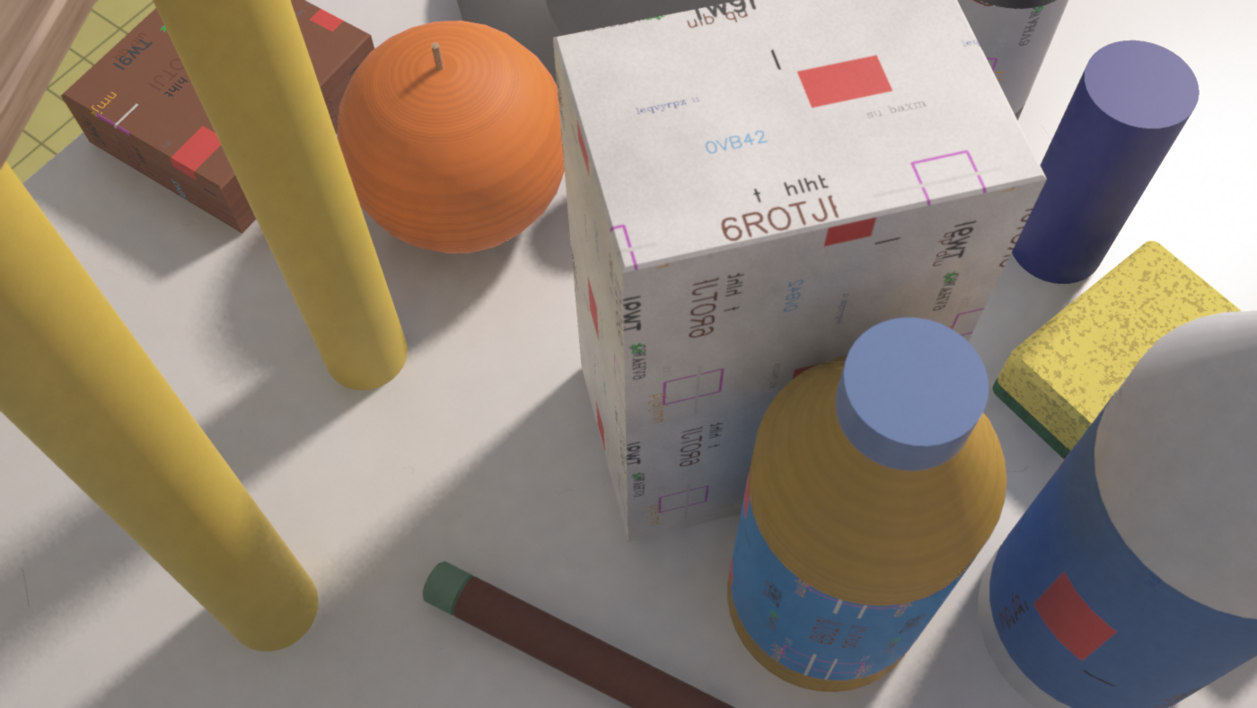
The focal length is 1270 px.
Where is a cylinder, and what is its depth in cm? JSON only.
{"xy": [1104, 156], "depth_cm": 38.5}
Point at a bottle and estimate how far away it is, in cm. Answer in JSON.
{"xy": [865, 505], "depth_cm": 27.9}
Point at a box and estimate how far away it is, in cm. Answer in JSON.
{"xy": [769, 216], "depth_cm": 26.4}
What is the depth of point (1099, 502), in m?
0.290
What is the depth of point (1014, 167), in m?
0.270
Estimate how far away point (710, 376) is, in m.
0.313
